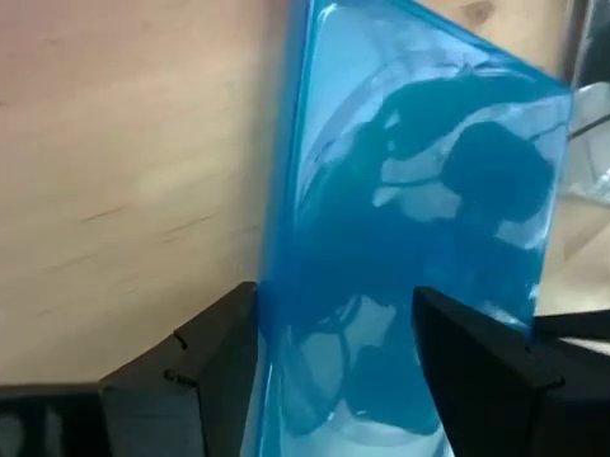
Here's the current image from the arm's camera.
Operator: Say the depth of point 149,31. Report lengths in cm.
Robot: 9.3 centimetres
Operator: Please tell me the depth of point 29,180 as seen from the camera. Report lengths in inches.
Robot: 3.4 inches
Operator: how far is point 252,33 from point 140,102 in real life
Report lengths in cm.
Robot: 3.4 centimetres
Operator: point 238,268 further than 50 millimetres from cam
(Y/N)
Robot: Y
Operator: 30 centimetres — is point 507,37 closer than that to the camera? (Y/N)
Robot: Y
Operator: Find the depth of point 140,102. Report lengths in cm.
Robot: 9.5 centimetres
